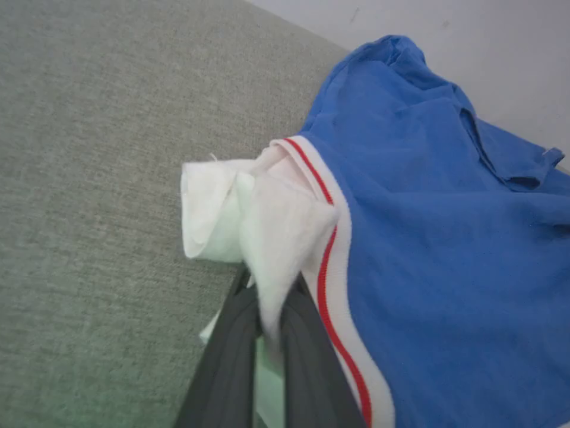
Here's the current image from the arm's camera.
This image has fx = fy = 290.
- the spot at x=69, y=245 depth from viewpoint (inches): 4.1
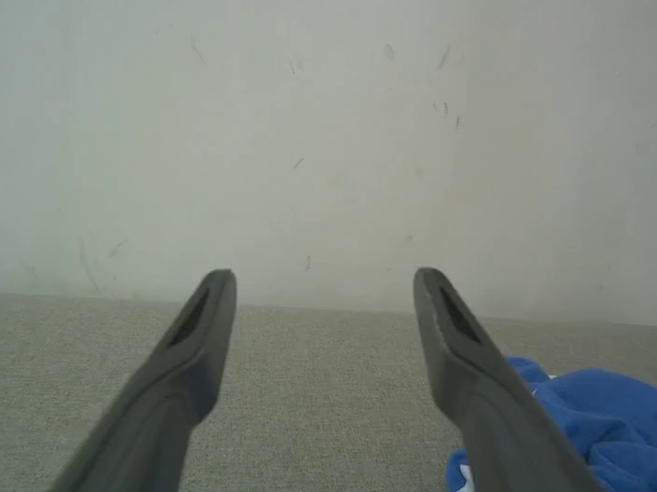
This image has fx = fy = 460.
- the spot at x=59, y=277 depth from viewpoint (inches): 21.6
